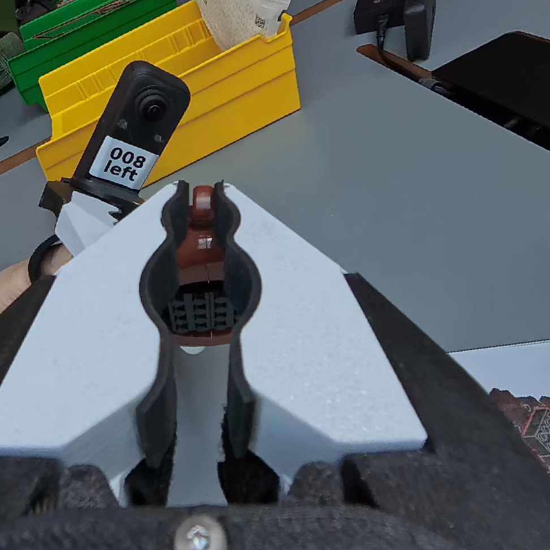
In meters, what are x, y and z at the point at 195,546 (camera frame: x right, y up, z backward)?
(-0.010, -0.030, -0.055)

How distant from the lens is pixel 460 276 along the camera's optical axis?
325mm

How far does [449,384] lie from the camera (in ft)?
0.263

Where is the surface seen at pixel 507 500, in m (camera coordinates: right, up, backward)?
(0.028, -0.027, -0.067)

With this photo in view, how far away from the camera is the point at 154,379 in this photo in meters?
0.073

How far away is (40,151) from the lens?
400 mm

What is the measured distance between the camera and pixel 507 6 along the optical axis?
1.708ft

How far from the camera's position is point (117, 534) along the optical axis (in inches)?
2.06

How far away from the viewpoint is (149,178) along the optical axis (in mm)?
482

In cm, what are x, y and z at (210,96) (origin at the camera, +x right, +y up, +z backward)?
(-7.1, 18.7, -44.1)

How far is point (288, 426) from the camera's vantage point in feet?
0.233

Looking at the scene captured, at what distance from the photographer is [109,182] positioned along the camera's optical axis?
29.1cm
